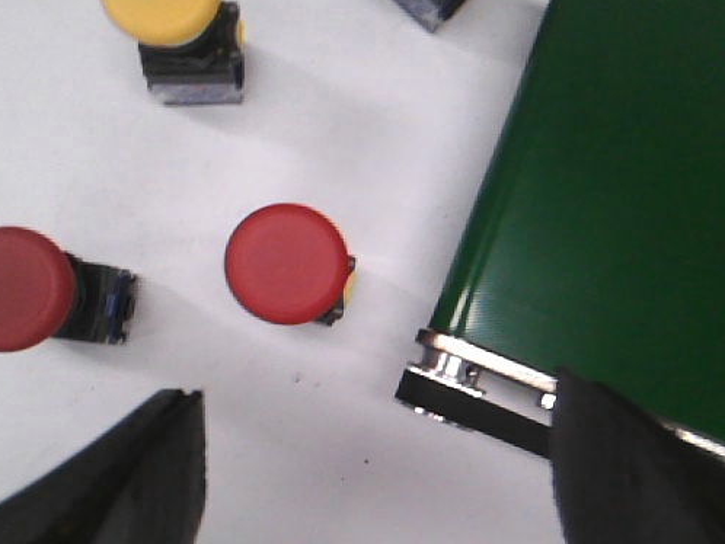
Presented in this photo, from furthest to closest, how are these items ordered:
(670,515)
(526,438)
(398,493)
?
(398,493) > (526,438) > (670,515)

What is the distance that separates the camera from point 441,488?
288 millimetres

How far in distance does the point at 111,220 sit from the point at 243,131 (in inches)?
2.57

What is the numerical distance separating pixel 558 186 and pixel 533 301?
3.9cm

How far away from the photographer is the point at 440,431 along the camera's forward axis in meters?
0.290

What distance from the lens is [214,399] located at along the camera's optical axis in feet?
0.946

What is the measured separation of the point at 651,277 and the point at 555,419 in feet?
0.394

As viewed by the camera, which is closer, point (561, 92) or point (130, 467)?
point (130, 467)

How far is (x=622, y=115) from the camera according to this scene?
23.6 cm

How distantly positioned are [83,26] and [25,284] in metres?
0.140

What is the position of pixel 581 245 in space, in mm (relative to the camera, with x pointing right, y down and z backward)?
(71, -9, -230)

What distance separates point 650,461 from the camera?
0.304 feet

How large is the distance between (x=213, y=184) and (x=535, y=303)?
0.145 m

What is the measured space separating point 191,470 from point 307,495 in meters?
0.180

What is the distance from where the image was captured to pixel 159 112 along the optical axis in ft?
0.988

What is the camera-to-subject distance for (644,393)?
8.84 inches

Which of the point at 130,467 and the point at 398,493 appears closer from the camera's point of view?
the point at 130,467

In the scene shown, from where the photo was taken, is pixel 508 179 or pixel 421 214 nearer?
pixel 508 179

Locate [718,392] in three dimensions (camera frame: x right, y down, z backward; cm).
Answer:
(11.3, 3.8, -22.6)

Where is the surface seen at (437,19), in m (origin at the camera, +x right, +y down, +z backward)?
(0.031, -0.105, -0.296)

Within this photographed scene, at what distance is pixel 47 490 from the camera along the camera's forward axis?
0.084 m

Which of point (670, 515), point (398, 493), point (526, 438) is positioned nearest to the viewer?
point (670, 515)

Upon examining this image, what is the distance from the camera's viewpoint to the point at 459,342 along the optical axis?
0.730 ft
